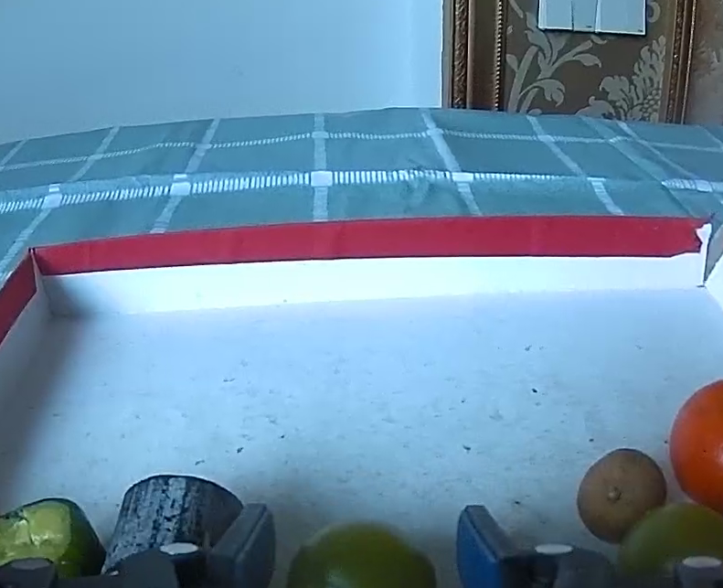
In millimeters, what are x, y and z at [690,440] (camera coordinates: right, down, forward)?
(98, 42, 182)

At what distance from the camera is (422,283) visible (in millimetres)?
287

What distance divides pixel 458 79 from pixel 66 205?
1.675ft

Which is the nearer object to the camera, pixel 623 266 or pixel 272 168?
pixel 623 266

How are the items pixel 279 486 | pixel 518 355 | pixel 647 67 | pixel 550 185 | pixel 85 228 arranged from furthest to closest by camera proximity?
1. pixel 647 67
2. pixel 550 185
3. pixel 85 228
4. pixel 518 355
5. pixel 279 486

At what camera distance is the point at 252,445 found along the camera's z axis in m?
0.213

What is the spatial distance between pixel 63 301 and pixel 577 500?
222 mm

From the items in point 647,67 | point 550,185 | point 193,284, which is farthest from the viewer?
point 647,67

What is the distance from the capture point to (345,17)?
2.542 feet

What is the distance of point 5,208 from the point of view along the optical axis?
41.3cm

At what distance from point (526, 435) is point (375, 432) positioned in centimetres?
5.0

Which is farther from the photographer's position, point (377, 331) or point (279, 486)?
point (377, 331)

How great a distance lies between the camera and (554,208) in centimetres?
39.2

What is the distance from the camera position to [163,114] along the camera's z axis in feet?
2.496

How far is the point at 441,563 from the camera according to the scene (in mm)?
172

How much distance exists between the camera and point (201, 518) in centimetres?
14.6

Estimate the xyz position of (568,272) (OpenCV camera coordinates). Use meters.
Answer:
(0.091, -0.010, 0.292)

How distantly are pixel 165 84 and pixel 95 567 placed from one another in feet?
2.290

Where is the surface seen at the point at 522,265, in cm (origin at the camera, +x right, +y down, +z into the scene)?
(6.9, -1.3, 29.0)

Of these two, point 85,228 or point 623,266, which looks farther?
point 85,228

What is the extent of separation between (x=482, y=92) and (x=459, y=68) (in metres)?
0.045

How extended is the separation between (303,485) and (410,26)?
0.723m

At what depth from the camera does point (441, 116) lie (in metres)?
0.557
